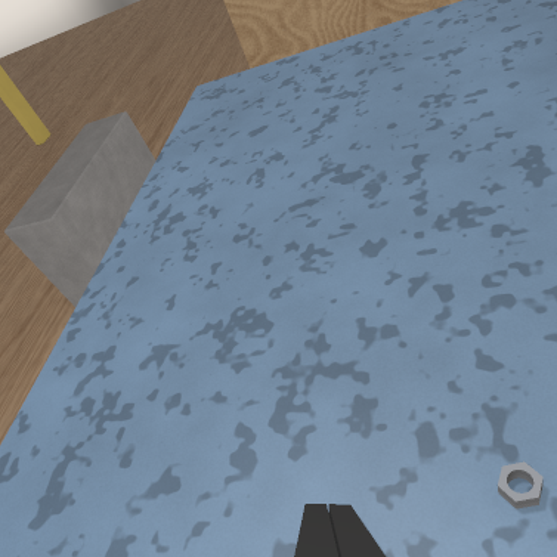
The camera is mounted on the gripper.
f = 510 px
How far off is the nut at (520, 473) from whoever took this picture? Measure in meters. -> 0.13 m
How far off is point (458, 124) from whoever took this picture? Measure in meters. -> 0.26 m
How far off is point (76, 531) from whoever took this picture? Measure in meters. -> 0.17 m
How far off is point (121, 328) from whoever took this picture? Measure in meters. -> 0.24 m
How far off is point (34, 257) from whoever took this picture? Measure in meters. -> 1.27 m
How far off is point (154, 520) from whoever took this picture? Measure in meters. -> 0.16 m
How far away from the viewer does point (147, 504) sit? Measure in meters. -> 0.16 m
